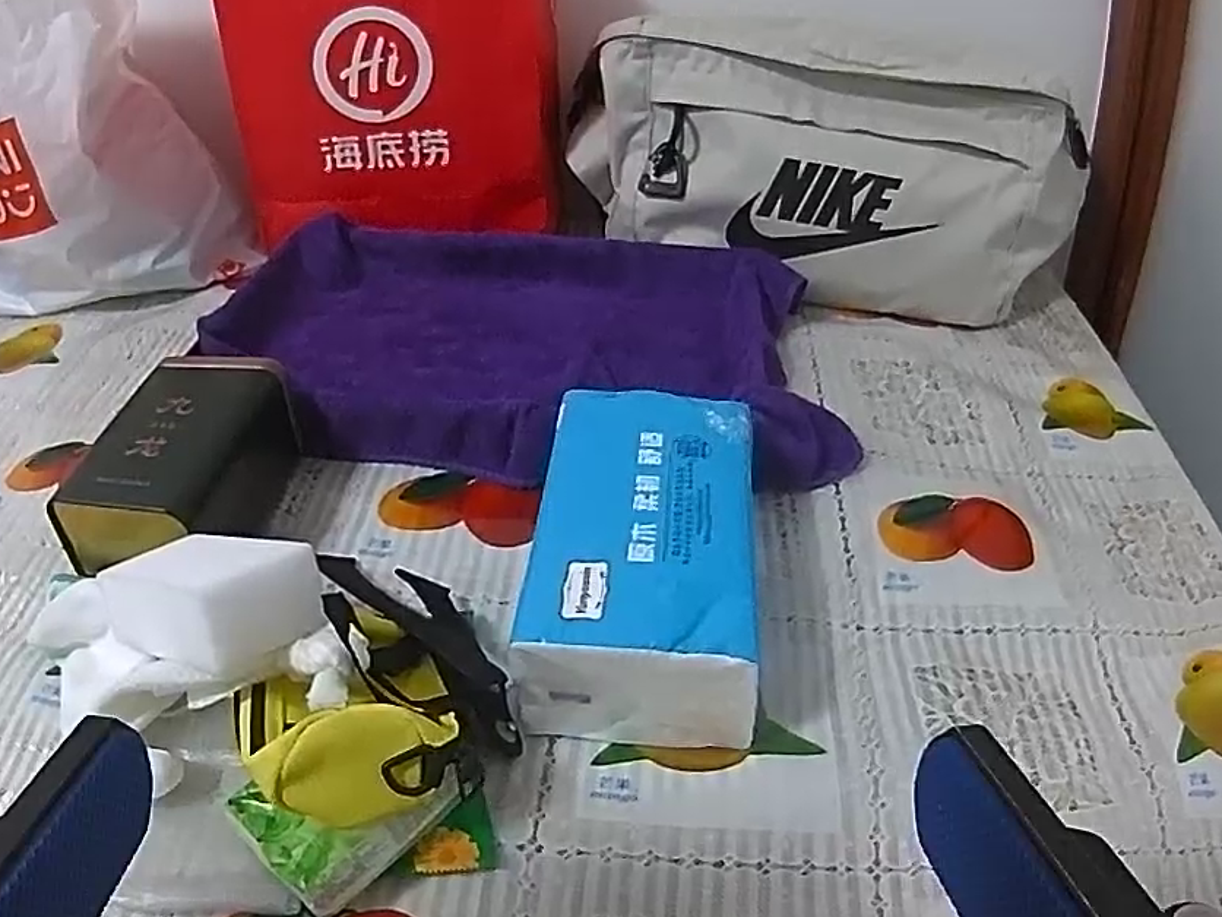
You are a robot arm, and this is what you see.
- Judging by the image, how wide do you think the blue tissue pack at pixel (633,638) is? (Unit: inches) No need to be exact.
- Approximately 3in.
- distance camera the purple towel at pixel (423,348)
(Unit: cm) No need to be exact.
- Approximately 56cm.
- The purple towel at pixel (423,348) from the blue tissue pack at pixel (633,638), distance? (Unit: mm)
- Approximately 307mm.
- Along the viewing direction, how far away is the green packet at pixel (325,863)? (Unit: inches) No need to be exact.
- Approximately 10in.
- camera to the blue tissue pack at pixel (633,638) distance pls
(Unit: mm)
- Approximately 304mm.
